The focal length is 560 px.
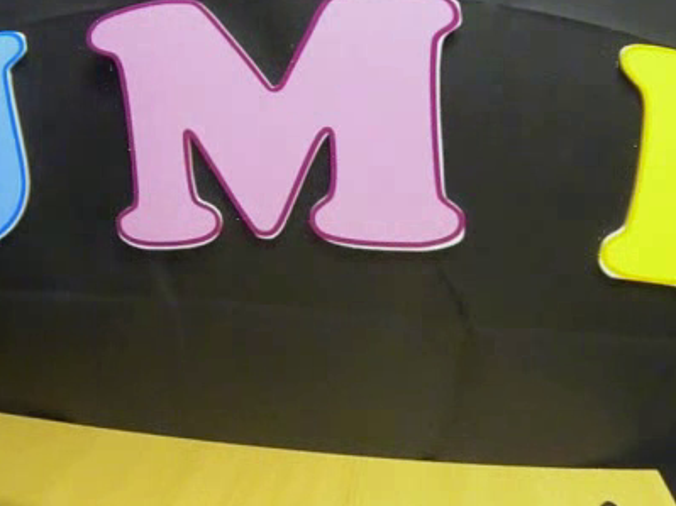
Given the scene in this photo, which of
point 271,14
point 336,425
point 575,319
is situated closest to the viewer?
point 271,14

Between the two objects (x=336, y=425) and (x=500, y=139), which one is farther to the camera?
(x=336, y=425)

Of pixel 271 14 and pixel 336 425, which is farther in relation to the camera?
pixel 336 425

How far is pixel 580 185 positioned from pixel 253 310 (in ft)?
1.37

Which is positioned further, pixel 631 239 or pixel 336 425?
pixel 336 425

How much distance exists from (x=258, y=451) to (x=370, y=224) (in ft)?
1.32

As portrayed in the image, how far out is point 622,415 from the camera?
2.146ft

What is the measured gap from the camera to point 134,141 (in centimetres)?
56.9

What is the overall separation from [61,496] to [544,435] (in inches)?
26.50

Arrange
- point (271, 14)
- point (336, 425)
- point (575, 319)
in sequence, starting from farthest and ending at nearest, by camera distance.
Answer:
point (336, 425)
point (575, 319)
point (271, 14)

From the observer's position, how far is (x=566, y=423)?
2.201 feet

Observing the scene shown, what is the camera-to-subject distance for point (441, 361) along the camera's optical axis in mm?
651

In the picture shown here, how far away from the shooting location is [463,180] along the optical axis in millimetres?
570

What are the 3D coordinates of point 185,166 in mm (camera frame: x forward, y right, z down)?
(578, -160, -113)

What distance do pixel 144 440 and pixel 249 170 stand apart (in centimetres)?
48.4

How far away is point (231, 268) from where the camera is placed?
24.47 inches

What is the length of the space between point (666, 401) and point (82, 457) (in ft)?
2.79

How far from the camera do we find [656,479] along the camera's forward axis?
0.67m

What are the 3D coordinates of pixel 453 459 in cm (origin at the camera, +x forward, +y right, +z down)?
(71.0, 17.5, 31.8)

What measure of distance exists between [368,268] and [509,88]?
279 millimetres

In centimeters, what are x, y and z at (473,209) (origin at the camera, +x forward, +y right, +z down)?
(58.0, 14.7, -5.9)

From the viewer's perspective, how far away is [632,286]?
58.9 centimetres

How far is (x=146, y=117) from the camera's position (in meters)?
0.56
